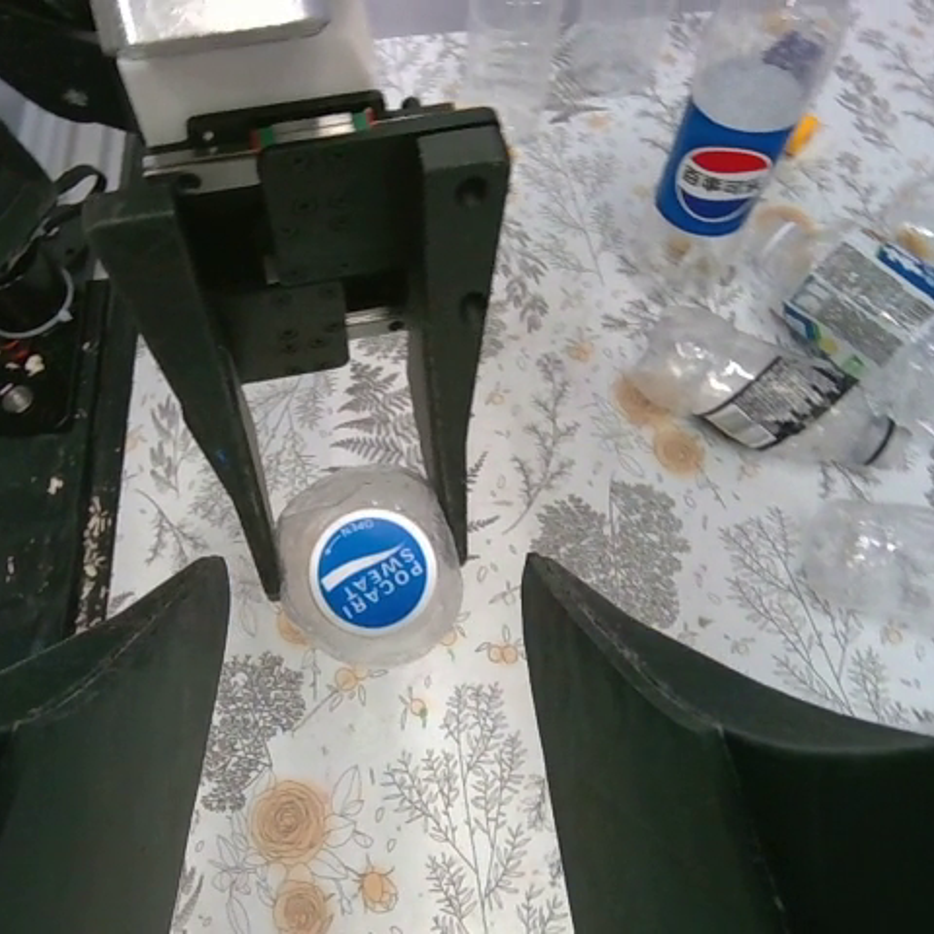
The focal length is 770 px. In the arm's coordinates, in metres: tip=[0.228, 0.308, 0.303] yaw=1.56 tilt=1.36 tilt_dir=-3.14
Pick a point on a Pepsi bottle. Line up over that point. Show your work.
Pepsi bottle: pixel (767, 53)
Going straight down, the gripper lands at: (380, 609)
Offset right in the picture ~ 0.179 m
Offset up in the picture ~ 0.294 m
Picture right, in the arm's axes = (cos(yaw), sin(yaw)) = (cos(1.56), sin(1.56)) = (0.011, 1.000)
Picture up, in the arm's axes = (-sin(yaw), cos(yaw)) = (-1.000, 0.011)
Move = offset right * picture right + offset up * picture up = 0.179 * (0.011, 1.000) + 0.294 * (-1.000, 0.011) = (-0.292, 0.182) m
Target = tip + move = (0.228, 0.308) + (-0.292, 0.182) = (-0.064, 0.490) m
Distance to move = sqrt((-0.292)**2 + 0.182**2) = 0.344 m
Lined up before the move (within 0.02 m)? 0.344 >= 0.02, so no
